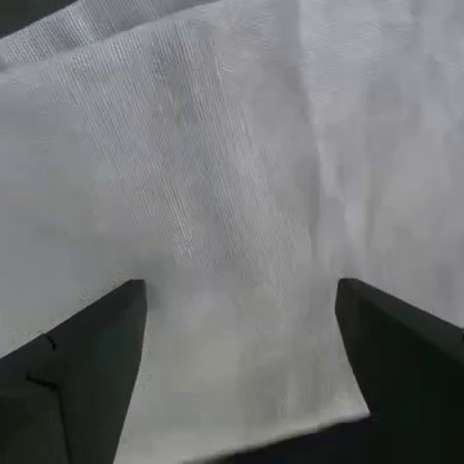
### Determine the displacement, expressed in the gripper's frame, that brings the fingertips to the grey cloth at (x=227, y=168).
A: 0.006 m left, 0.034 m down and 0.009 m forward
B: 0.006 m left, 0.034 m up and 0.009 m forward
B

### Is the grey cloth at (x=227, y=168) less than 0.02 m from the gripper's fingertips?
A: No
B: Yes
A

